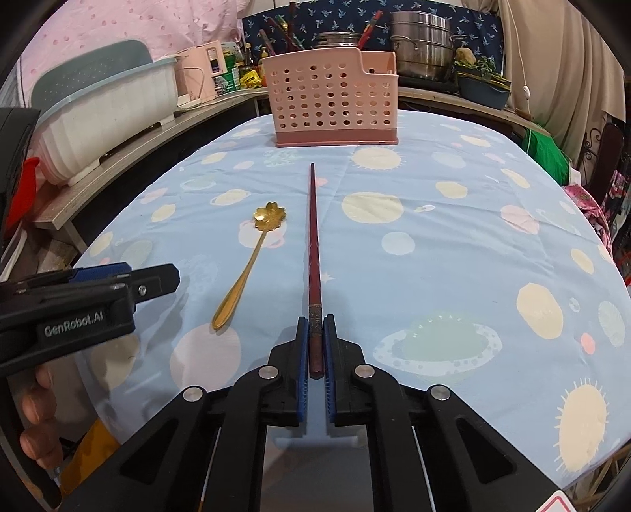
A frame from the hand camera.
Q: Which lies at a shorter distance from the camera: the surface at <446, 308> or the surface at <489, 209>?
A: the surface at <446, 308>
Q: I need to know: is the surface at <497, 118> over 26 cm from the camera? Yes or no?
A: yes
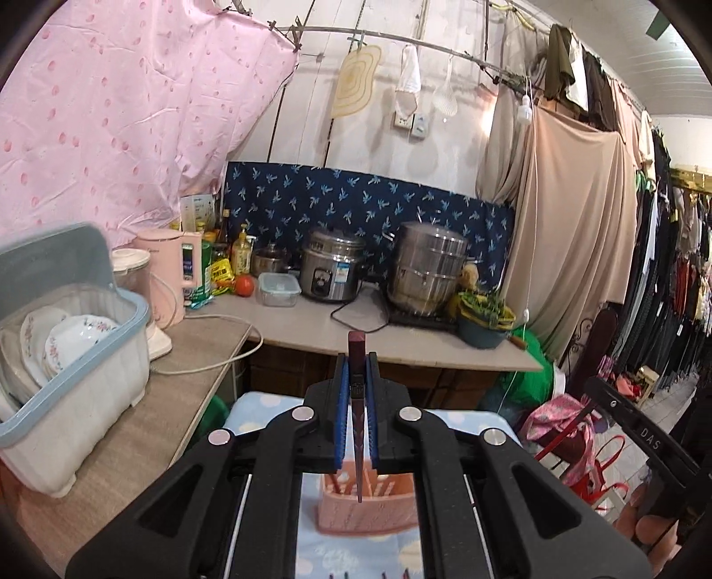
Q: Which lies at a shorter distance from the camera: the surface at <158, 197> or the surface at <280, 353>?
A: the surface at <158, 197>
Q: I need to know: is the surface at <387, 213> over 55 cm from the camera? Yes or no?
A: yes
